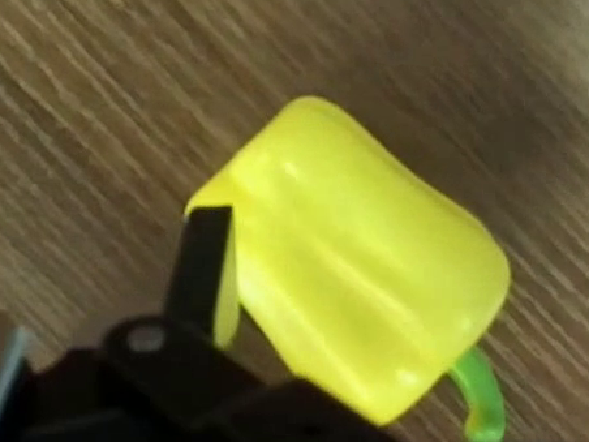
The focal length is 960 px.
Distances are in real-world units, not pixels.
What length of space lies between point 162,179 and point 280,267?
0.044 meters

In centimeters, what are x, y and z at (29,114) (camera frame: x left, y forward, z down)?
(5.7, 20.9, -2.3)

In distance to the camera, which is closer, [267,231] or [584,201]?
[267,231]

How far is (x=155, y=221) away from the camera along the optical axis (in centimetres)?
21.4

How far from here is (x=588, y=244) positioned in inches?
8.26

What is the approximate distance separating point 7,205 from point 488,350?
11.2 cm

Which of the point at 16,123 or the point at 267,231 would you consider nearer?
the point at 267,231

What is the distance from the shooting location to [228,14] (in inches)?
7.90

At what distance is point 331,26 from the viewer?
200 millimetres

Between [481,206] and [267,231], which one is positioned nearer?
[267,231]

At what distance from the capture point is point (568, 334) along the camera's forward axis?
8.49 inches

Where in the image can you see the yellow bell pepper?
[357,262]

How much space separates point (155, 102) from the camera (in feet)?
0.677

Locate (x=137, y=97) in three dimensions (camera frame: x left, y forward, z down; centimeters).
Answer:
(3.4, 20.6, -2.7)

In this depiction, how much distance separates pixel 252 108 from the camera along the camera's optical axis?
206 mm

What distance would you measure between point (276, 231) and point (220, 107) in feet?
0.128

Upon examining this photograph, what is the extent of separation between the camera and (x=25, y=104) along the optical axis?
0.208m
